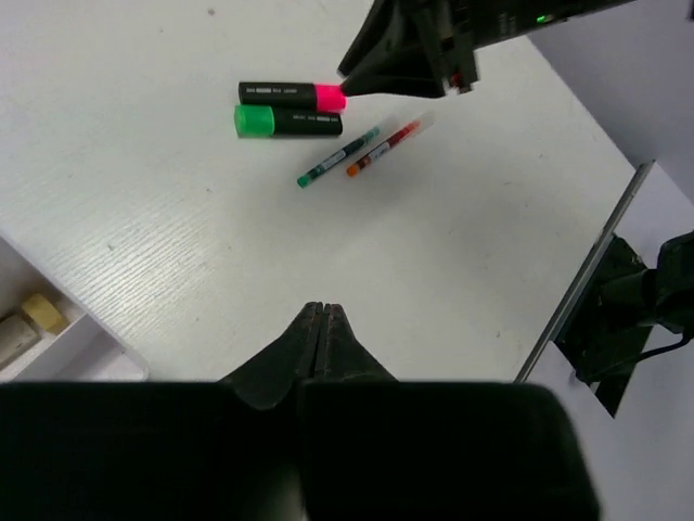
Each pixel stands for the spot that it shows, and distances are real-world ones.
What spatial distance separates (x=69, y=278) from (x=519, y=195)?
47.5 centimetres

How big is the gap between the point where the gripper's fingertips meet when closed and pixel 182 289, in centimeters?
22.1

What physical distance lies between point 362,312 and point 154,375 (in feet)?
0.596

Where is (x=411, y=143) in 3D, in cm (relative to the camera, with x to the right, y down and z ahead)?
(8.0, -13.3, 46.9)

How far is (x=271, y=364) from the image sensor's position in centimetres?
9.0

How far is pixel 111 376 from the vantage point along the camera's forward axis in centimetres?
30.0

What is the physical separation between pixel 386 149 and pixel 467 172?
110 mm

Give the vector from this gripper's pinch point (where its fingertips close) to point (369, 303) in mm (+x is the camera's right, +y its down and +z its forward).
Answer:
(34, 19, 249)

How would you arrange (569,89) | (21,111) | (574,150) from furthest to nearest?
1. (569,89)
2. (574,150)
3. (21,111)

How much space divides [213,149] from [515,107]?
0.402 metres

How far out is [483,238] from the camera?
0.475 metres

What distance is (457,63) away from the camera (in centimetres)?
26.5

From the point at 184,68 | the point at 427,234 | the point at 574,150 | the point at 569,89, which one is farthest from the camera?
the point at 569,89

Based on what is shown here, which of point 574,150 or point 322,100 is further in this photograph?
point 574,150

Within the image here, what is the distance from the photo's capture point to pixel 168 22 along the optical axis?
390 mm

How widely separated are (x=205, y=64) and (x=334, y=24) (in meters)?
0.162

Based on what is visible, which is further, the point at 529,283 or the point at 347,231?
the point at 529,283

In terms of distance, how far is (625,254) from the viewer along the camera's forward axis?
55.6 centimetres

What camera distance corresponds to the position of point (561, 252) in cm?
52.0

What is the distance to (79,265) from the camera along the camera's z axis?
12.28 inches

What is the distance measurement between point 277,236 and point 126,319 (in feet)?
0.455

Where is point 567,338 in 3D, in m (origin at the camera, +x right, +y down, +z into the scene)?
(0.259, 0.083, 0.478)

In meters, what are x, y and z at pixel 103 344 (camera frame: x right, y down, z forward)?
(-0.168, 0.057, 0.301)

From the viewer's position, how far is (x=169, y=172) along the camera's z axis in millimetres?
356

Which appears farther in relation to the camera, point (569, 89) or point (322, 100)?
point (569, 89)

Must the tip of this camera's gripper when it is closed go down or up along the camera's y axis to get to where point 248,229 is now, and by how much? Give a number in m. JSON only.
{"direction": "up", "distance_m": 0.047}

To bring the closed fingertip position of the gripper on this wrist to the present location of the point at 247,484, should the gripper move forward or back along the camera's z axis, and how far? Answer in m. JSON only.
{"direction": "back", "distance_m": 0.102}
